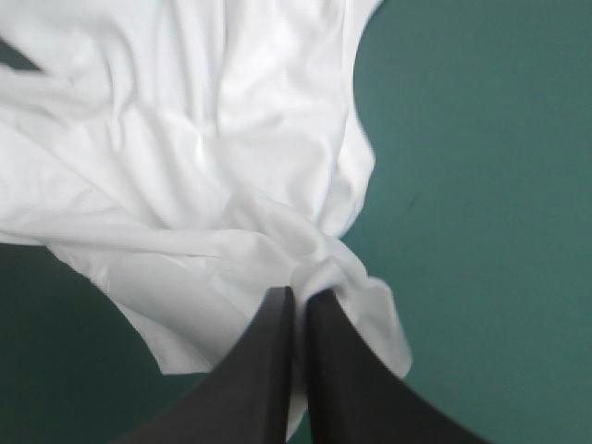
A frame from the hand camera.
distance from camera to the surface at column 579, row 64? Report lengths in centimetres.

32

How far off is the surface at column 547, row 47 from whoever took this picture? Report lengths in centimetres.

32

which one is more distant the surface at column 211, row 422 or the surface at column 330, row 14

surface at column 330, row 14

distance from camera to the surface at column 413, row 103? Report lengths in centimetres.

33

